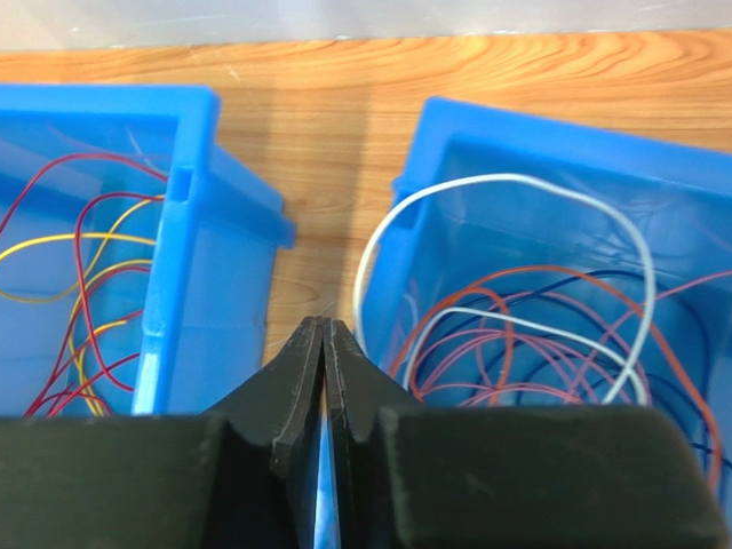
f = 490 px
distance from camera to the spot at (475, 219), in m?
0.238
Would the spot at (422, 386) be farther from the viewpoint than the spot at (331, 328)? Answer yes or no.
yes
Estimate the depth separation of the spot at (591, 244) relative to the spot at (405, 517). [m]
0.188
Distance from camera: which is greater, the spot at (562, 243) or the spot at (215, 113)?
spot at (562, 243)
